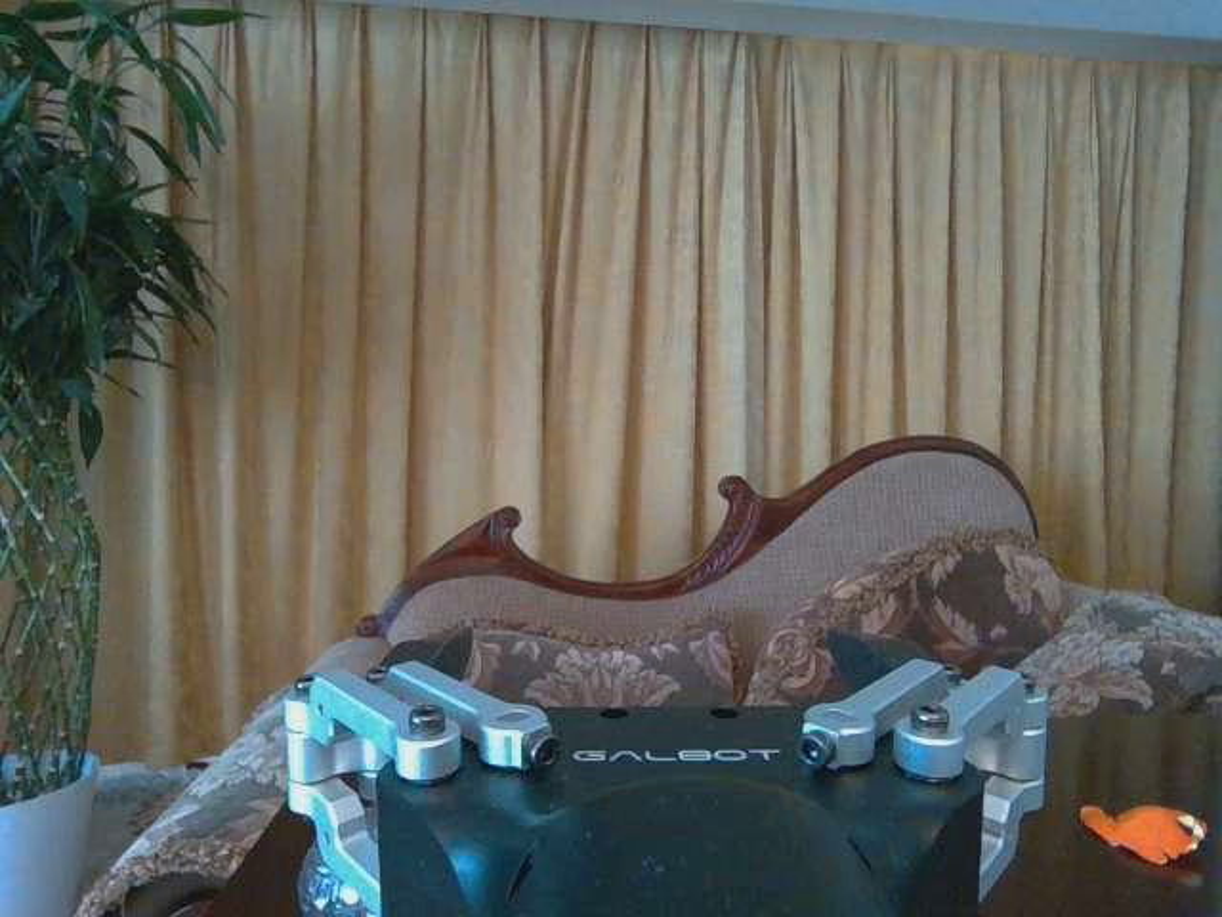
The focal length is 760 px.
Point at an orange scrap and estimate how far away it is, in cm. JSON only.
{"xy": [1142, 830], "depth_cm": 46.5}
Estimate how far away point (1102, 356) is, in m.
2.516
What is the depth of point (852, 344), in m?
2.453
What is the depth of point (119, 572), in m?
2.189
